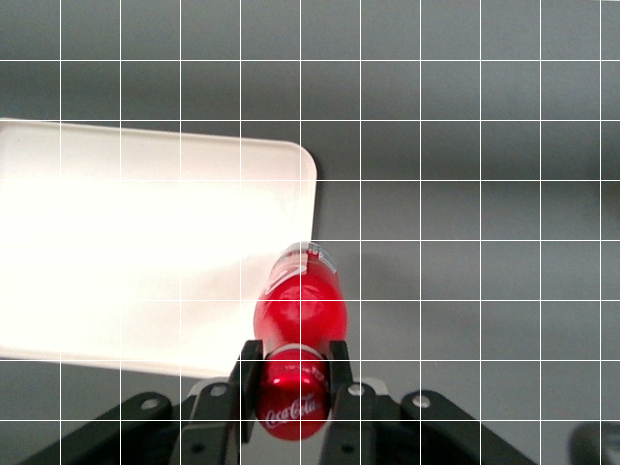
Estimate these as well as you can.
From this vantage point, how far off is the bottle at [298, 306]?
about 16.9 cm
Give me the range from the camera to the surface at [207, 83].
about 40.1 cm
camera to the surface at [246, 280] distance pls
about 41.2 cm
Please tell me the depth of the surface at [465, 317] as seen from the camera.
about 41.2 cm
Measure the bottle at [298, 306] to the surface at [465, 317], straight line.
about 30.6 cm
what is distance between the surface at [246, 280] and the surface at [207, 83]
about 21.7 cm
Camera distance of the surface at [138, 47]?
about 39.9 cm
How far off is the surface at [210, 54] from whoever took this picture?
about 39.9 cm
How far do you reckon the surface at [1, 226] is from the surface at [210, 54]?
about 30.0 cm
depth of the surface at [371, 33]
about 39.5 cm
